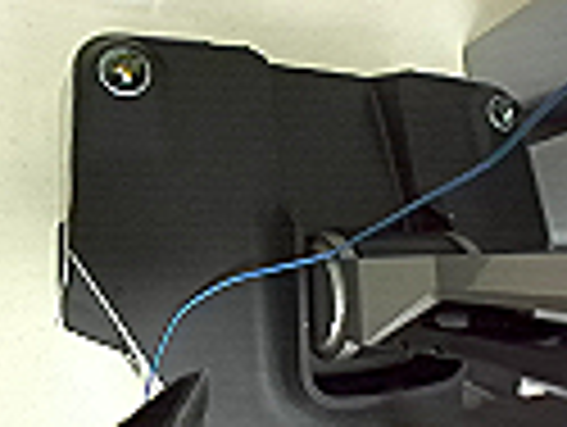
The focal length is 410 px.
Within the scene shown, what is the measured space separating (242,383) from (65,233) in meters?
0.228

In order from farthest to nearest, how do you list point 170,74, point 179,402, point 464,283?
1. point 170,74
2. point 464,283
3. point 179,402

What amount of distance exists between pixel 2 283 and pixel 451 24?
110.0cm

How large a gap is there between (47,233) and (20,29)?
34.7cm

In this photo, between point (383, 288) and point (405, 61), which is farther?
point (405, 61)

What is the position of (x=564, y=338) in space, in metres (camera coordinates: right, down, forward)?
(0.168, 0.075, 0.255)

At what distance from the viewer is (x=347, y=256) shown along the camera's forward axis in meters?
0.385

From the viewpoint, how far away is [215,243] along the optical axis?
42.7 centimetres

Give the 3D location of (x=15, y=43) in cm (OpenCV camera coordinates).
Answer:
(-44.4, -28.3, 66.2)

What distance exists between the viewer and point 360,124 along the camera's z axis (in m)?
0.593

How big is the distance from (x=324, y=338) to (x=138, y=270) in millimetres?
192

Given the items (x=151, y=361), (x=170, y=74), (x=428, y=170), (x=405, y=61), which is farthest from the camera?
(x=405, y=61)

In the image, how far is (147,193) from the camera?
0.423m

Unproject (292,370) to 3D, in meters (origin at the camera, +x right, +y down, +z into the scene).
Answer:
(0.009, 0.155, 0.408)

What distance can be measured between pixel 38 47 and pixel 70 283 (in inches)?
19.50

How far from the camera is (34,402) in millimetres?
608

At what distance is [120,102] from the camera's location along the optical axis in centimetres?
43.4

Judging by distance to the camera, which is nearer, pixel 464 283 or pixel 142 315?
pixel 464 283

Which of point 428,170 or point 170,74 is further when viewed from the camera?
point 428,170

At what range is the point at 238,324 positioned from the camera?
411 millimetres

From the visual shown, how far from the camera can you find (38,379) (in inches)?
24.16

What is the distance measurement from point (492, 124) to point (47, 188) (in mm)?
701

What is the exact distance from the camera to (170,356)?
1.270 feet
